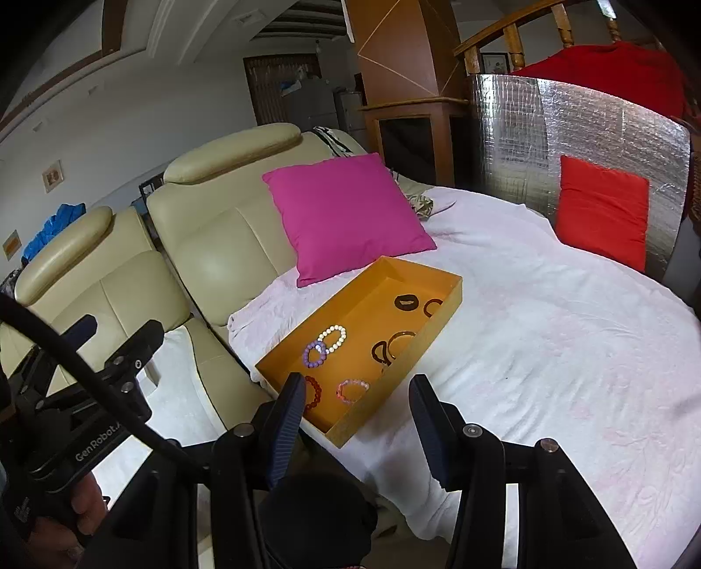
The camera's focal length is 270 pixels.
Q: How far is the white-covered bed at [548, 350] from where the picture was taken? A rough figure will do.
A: 0.39 meters
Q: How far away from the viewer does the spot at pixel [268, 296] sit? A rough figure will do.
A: 0.69 meters
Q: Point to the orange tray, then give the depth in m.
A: [443, 315], 0.46 meters
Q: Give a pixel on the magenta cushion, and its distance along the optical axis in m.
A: [346, 215], 0.67 meters
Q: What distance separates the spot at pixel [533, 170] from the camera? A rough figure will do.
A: 0.85 meters
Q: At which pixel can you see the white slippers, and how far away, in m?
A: white slippers not visible
